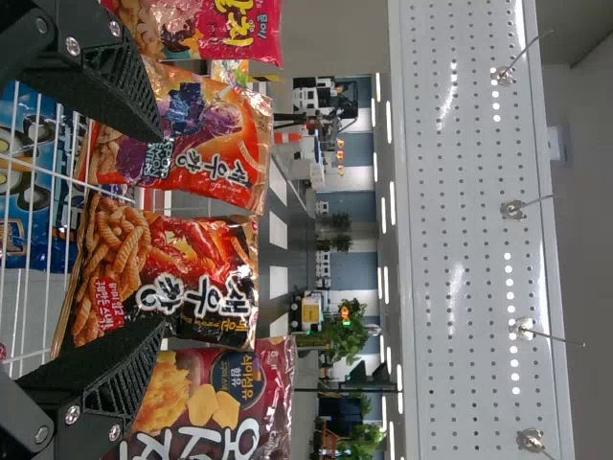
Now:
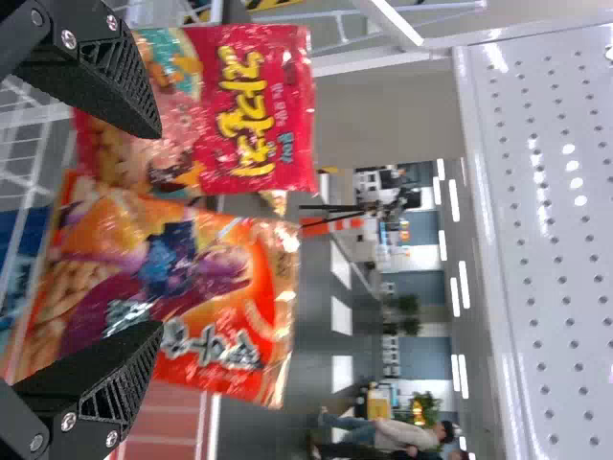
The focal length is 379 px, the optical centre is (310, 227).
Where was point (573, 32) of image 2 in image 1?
out of view
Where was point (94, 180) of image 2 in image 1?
hidden
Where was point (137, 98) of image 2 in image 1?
on the gripper
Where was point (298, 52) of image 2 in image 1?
out of view
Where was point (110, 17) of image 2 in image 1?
on the gripper
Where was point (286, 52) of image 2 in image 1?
out of view
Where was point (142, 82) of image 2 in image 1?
on the gripper
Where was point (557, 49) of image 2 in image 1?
out of view
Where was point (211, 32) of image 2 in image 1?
out of view
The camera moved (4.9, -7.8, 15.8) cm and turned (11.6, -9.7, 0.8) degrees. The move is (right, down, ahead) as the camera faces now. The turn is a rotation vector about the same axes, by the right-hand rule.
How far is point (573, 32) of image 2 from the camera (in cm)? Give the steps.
Same point in image 1: out of view, so can't triangulate
Depth by eye ≈ 35.0 cm
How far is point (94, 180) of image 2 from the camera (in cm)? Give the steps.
Same point in image 1: hidden, so can't triangulate
Depth by eye ≈ 34.0 cm
